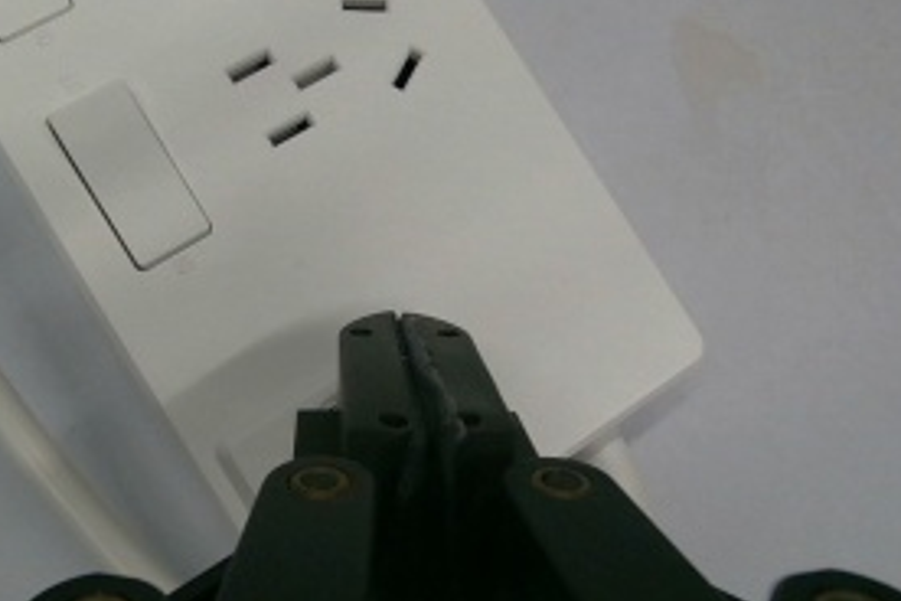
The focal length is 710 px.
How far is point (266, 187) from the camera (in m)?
0.116
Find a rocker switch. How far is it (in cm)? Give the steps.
Pixel: (128, 174)
Endpoints: (84, 99), (176, 253)
Apparent size = √((176 - 84)² + (253 - 99)²) = 179 px
Actual size ≈ 2.9 cm
Distance from the camera = focal length × actual size / apparent size = 710 × 2.9 / 179 = 11.5 cm
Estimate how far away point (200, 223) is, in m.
0.113
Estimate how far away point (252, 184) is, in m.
0.116
